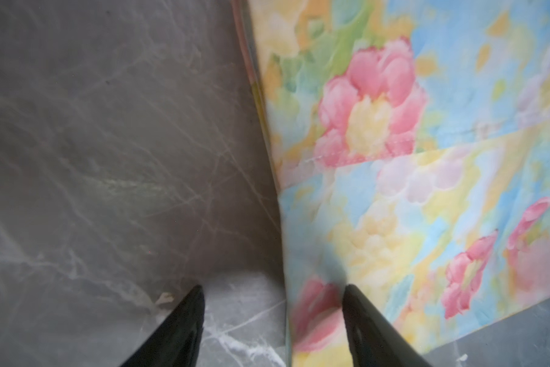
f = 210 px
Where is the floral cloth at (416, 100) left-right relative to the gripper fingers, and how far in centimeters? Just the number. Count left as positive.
-5.3

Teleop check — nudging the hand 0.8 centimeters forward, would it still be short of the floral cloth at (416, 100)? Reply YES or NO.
YES

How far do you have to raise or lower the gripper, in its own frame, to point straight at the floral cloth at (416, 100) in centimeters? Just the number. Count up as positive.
7.8

